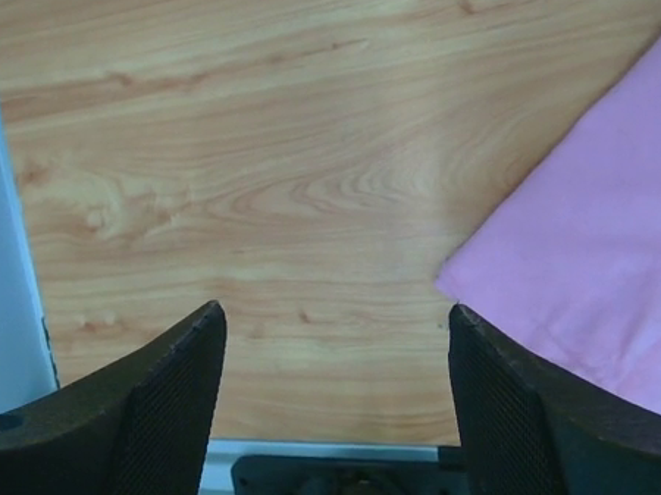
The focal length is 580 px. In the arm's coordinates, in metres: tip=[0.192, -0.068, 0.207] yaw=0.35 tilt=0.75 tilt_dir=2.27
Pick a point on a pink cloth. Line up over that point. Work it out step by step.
Pink cloth: pixel (639, 262)
Going straight down, the gripper lands at: (442, 226)
Offset right in the picture ~ 0.106 m
Offset up in the picture ~ -0.015 m
Picture right, in the arm's axes = (cos(yaw), sin(yaw)) = (cos(0.35), sin(0.35)) = (0.939, 0.343)
Picture up, in the arm's axes = (-sin(yaw), cos(yaw)) = (-0.343, 0.939)
Move = offset right * picture right + offset up * picture up = 0.106 * (0.939, 0.343) + (-0.015) * (-0.343, 0.939) = (0.105, 0.022) m
New position = tip + move = (0.192, -0.068) + (0.105, 0.022) = (0.297, -0.046) m
Distance to move = sqrt(0.105**2 + 0.022**2) = 0.107 m
Lined up before moving (within 0.02 m)? 0.107 >= 0.02, so no
